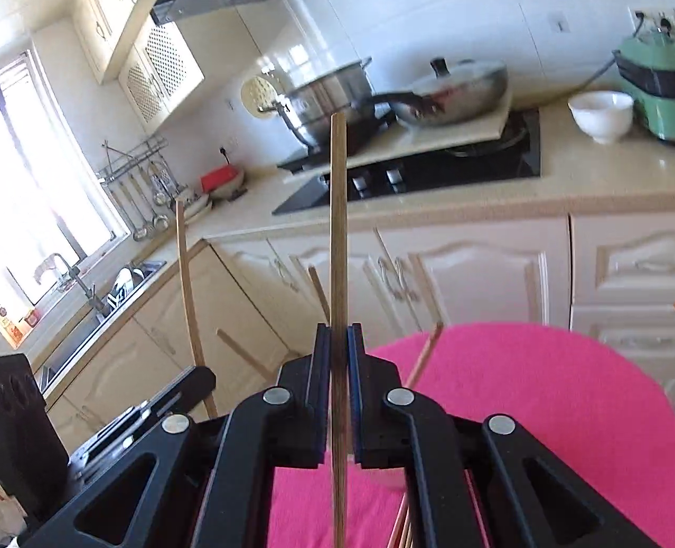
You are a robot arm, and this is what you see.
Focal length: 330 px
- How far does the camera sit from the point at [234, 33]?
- 103.0 cm.
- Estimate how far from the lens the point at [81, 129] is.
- 118.3 cm.
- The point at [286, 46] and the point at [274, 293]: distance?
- 99.3 cm.
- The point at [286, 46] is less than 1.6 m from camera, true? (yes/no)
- Yes.
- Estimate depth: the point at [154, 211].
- 155.0 cm.
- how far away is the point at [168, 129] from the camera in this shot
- 154.5 cm.
